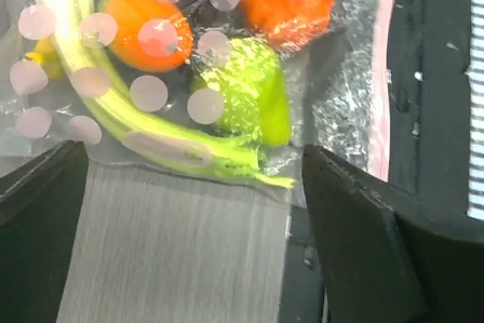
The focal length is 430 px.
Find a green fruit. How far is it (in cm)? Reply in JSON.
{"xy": [250, 88], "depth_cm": 30.3}
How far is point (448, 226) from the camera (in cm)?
7.6
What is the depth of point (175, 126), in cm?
30.1
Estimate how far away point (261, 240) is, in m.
0.34
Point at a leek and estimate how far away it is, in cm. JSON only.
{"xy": [89, 71], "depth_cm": 29.2}
